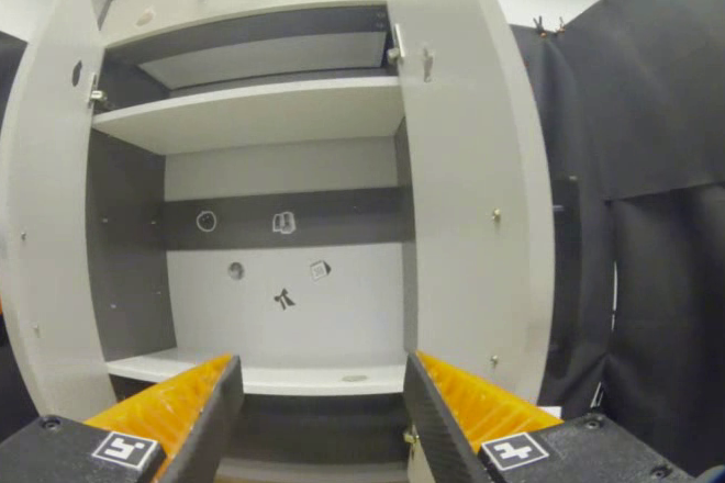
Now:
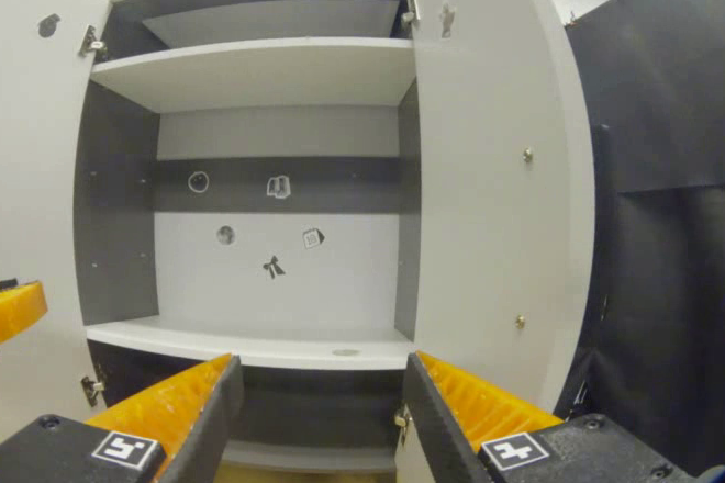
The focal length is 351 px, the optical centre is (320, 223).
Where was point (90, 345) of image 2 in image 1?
[112, 379]
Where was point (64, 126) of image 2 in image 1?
[72, 177]
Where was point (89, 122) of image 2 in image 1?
[95, 168]
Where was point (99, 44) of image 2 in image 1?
[98, 94]
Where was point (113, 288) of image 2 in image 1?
[131, 325]
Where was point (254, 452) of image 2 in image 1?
[274, 471]
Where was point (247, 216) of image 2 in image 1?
[255, 252]
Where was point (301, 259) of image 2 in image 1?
[310, 290]
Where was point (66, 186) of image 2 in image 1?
[79, 233]
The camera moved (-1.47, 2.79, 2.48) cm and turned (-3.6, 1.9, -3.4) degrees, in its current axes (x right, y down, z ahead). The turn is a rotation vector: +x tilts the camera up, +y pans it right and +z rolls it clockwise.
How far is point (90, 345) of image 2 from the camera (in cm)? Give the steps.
Same point in image 1: (112, 379)
Lens distortion: too large to triangulate
Depth by eye ~ 43.0 cm
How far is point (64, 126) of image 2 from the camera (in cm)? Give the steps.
Same point in image 1: (72, 177)
Lens distortion: too large to triangulate
Depth by eye ~ 37.5 cm
